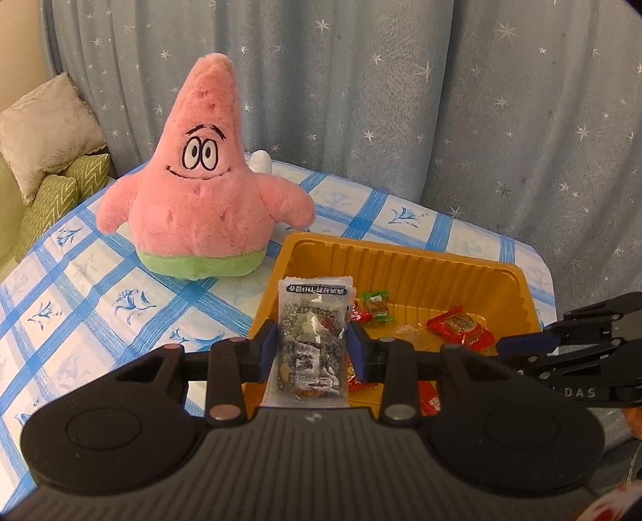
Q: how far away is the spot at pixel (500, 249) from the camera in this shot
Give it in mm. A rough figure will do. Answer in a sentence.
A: Seen from the camera, the spot at pixel (500, 249) lies at a depth of 409 mm.
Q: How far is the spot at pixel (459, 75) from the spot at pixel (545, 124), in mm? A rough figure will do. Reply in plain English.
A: Straight-line distance, the spot at pixel (459, 75) to the spot at pixel (545, 124): 160 mm.
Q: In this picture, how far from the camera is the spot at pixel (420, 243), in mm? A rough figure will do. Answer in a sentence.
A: Looking through the camera, the spot at pixel (420, 243) is about 411 mm away.
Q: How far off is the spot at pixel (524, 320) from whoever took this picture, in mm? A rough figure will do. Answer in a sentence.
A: Along the camera's viewing axis, the spot at pixel (524, 320) is 246 mm out.
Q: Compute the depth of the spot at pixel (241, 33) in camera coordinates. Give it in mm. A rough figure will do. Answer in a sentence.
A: As far as I can tell, the spot at pixel (241, 33) is 445 mm from the camera.
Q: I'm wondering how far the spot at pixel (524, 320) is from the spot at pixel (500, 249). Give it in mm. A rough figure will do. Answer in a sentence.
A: distance from the spot at pixel (500, 249) to the spot at pixel (524, 320) is roughly 198 mm
